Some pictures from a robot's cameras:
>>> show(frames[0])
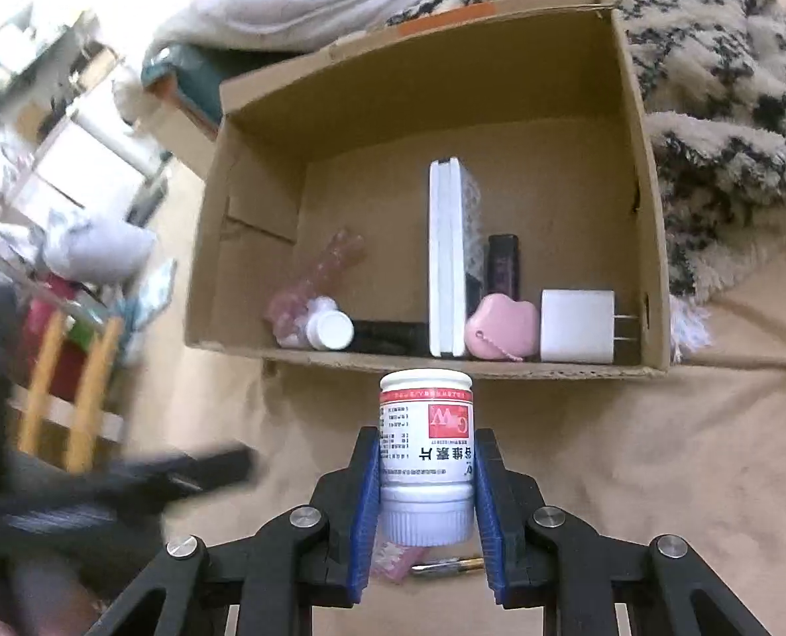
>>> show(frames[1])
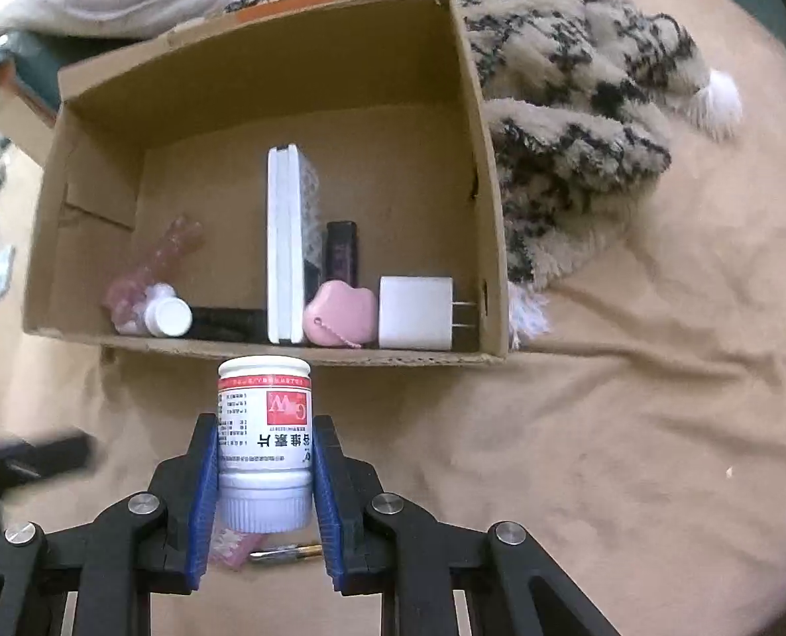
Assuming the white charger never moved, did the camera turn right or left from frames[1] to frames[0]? left
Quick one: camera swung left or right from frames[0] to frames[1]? right
